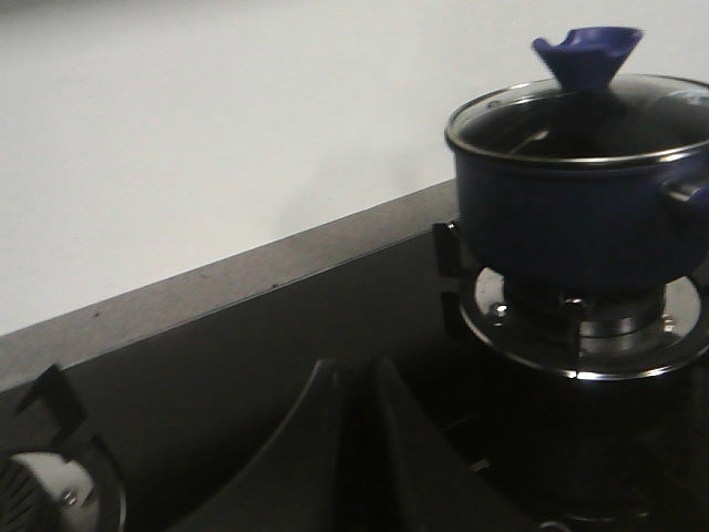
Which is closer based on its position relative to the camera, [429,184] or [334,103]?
[334,103]

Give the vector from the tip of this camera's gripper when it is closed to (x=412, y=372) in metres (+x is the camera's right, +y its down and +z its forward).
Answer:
(0.040, 0.057, 0.264)

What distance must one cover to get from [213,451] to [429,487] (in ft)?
1.013

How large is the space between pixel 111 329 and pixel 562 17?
0.575m

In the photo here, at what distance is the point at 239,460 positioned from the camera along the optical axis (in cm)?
33.7

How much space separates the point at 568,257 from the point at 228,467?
0.772ft

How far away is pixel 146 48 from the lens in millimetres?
455

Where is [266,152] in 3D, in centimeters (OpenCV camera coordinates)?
(-8.7, -8.9, 53.4)

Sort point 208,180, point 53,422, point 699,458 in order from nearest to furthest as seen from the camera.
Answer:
point 699,458
point 53,422
point 208,180

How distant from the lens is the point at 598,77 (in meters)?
0.313

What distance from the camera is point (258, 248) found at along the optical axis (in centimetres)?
56.6

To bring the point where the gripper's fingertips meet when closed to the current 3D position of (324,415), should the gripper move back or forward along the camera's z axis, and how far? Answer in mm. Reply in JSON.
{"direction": "back", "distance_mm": 28}

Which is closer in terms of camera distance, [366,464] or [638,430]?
[366,464]

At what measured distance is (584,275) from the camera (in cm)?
30.8

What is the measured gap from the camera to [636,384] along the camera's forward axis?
33.4 centimetres

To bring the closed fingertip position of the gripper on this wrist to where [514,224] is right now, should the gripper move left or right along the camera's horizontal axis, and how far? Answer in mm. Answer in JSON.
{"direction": "right", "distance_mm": 92}

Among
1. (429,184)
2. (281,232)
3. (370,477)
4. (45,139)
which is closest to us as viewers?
(370,477)

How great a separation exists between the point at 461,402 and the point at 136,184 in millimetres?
338

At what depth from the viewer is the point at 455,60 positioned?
0.585m

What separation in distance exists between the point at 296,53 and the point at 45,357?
34.2 centimetres

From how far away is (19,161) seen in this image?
0.447 meters

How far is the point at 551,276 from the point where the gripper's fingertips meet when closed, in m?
0.232

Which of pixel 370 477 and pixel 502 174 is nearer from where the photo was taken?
pixel 370 477

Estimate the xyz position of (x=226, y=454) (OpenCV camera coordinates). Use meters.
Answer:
(-0.080, 0.131, 0.341)

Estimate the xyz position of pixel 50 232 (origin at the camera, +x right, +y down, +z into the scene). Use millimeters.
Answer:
(-265, -10, 479)

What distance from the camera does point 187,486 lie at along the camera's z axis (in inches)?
12.80

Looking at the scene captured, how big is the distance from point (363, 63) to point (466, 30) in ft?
0.404
